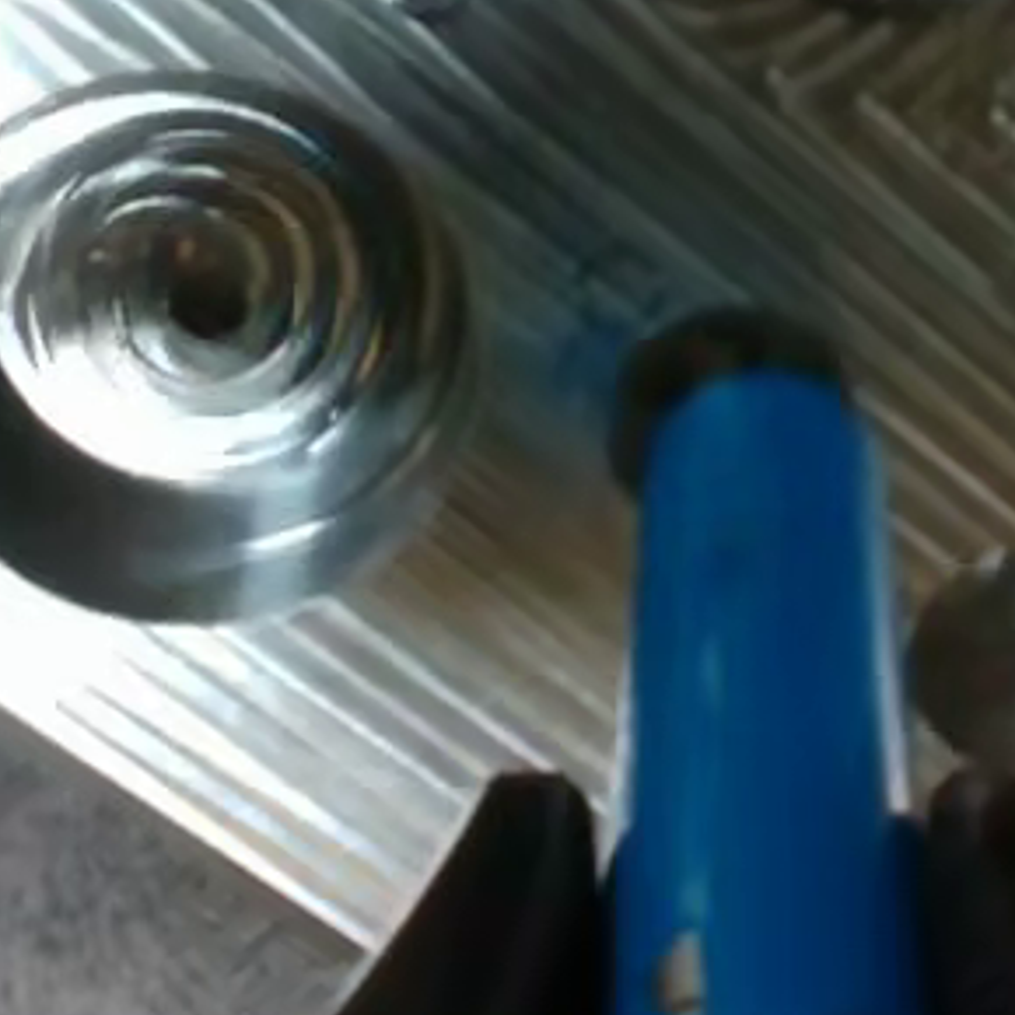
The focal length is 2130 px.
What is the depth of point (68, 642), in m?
0.158
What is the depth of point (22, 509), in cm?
15.5
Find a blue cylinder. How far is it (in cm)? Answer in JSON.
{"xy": [768, 859], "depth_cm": 10.0}
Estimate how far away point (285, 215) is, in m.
0.151
